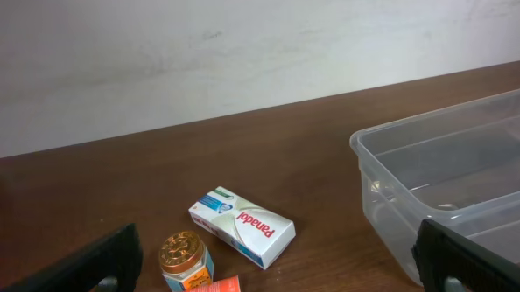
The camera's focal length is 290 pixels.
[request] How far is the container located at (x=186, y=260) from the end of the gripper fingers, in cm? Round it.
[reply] 18
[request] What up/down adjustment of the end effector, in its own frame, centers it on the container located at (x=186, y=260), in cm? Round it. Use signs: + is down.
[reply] 13
